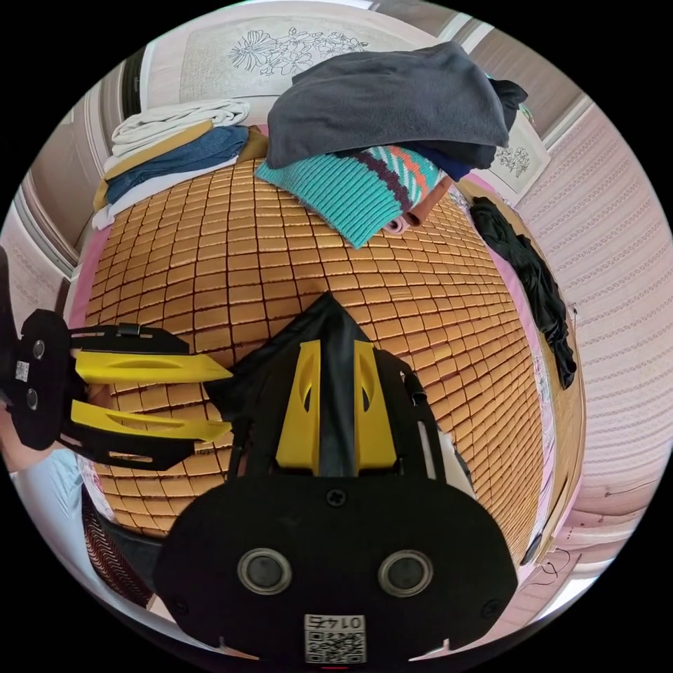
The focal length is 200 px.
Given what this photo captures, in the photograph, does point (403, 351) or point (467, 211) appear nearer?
point (403, 351)

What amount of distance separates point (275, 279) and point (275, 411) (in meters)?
0.180

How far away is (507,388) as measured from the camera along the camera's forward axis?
0.965 feet

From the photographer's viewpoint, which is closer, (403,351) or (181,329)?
(181,329)

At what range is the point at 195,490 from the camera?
0.434 ft

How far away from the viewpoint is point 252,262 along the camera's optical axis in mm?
212

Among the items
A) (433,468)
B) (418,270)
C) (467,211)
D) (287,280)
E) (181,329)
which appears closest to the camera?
(433,468)

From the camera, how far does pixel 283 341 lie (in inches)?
7.69

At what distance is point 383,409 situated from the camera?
75 millimetres

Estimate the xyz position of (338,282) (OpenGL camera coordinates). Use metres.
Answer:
(0.003, 0.076, -0.236)

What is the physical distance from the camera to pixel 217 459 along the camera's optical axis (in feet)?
0.495

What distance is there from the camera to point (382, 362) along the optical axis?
97 millimetres

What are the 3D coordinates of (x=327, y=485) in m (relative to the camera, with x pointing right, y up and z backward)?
(-0.003, -0.040, -0.047)

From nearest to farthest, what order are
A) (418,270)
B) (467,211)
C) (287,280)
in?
1. (287,280)
2. (418,270)
3. (467,211)

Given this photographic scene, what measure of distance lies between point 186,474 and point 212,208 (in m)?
0.342

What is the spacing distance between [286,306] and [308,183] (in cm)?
17.7

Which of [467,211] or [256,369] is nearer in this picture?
[256,369]

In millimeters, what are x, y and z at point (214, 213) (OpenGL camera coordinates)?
(-178, 189, -216)

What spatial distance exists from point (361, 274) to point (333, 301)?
0.212 ft

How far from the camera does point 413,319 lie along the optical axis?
25.4 centimetres

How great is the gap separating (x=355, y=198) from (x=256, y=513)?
11.68 inches

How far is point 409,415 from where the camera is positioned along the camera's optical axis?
72mm

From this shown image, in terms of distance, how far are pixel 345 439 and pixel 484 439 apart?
0.245m
